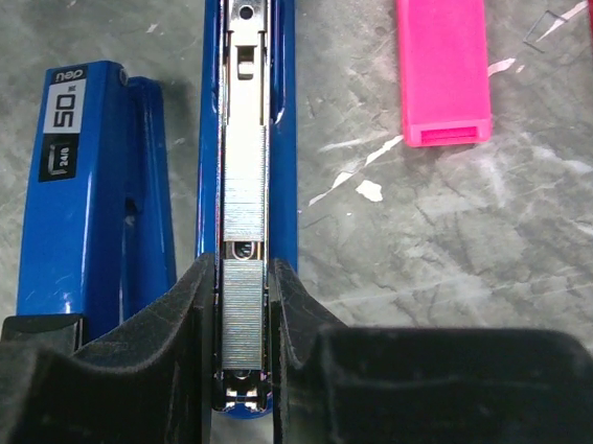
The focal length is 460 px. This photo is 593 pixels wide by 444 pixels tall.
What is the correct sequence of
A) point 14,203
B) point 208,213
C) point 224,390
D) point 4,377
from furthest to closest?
point 14,203 → point 208,213 → point 224,390 → point 4,377

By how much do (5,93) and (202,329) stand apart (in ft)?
0.52

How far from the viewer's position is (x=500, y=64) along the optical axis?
0.15m

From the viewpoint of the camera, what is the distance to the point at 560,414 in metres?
0.03

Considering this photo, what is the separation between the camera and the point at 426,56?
0.14 metres

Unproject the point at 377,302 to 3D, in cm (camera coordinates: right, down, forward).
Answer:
(2.7, 2.8, 15.9)

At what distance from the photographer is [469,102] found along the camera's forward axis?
141 mm

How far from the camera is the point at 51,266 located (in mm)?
123

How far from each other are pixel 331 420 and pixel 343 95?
143 millimetres

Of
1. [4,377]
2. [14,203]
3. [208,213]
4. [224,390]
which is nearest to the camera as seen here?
[4,377]

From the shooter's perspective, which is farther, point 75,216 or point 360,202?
point 360,202

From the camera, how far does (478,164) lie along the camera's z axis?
155mm

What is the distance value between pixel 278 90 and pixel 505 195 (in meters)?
0.08

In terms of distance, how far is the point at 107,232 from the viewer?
131 millimetres

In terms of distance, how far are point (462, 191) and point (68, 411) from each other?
0.14 meters

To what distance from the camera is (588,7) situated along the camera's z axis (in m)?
0.15

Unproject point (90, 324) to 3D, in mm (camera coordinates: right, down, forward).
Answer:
(-56, 28, 120)

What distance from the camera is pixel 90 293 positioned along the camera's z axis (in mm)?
122

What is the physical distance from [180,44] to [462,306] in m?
0.14

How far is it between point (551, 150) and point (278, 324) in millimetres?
114

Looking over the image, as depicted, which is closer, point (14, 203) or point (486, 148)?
point (486, 148)

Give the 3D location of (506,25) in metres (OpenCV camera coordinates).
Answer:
(0.070, -0.066, 0.154)
